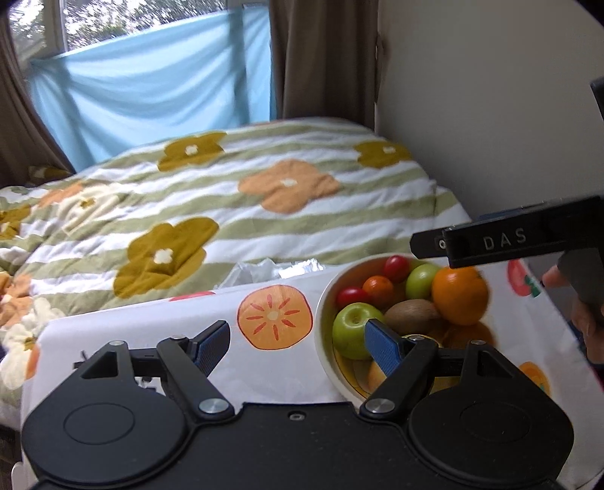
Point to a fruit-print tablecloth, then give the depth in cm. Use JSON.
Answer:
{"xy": [211, 309], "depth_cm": 30.9}

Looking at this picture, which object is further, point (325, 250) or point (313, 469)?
point (325, 250)

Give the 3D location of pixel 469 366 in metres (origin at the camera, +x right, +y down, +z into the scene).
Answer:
(0.056, 0.034, 0.075)

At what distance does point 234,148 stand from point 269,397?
3.026 feet

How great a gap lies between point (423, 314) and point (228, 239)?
50.3cm

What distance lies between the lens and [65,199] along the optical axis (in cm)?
76.1

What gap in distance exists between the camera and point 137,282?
0.577 m

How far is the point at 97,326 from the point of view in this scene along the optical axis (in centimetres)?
28.4

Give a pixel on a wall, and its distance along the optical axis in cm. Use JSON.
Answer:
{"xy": [491, 113], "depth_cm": 64.1}

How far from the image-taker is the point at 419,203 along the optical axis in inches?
28.31

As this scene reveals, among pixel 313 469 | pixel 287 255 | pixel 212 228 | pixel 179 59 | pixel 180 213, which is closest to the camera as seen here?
pixel 313 469

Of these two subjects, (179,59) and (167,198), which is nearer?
(167,198)

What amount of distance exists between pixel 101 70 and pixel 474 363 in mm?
1619

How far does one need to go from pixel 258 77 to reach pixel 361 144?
709 mm

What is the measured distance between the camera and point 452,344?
224mm

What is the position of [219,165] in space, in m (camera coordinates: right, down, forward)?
(-0.264, -0.326, 0.893)

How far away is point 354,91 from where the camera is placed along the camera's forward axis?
4.008 feet

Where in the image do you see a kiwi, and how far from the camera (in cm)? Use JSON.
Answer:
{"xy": [412, 317], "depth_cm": 23.1}

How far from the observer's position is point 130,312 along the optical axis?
0.998ft

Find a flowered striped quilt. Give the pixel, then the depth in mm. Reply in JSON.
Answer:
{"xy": [227, 196], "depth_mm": 762}

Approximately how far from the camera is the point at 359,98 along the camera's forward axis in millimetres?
1247
